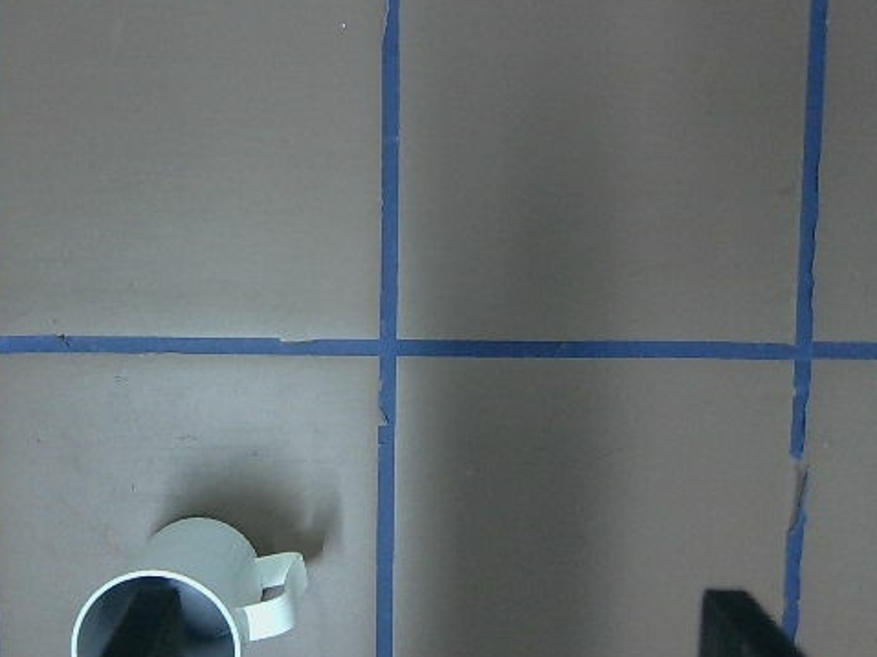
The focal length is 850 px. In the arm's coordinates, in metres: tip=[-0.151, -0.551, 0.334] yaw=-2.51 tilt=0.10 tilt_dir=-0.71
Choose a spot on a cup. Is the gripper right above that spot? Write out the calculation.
Cup: at (199, 556)
Where the gripper would land: (407, 390)
Offset right in the picture ~ -0.111 m
Offset up in the picture ~ -0.080 m
Picture right, in the arm's axes = (cos(yaw), sin(yaw)) = (cos(-2.51), sin(-2.51)) = (-0.807, -0.590)
Picture up, in the arm's axes = (-sin(yaw), cos(yaw)) = (0.590, -0.807)
Move = offset right * picture right + offset up * picture up = -0.111 * (-0.807, -0.590) + (-0.080) * (0.590, -0.807) = (0.042, 0.130) m
Target = tip + move = (-0.151, -0.551) + (0.042, 0.130) = (-0.109, -0.421) m
Length of the move = sqrt(0.042**2 + 0.130**2) = 0.137 m
Lined up (within 0.02 m)? 0.137 >= 0.02, so no
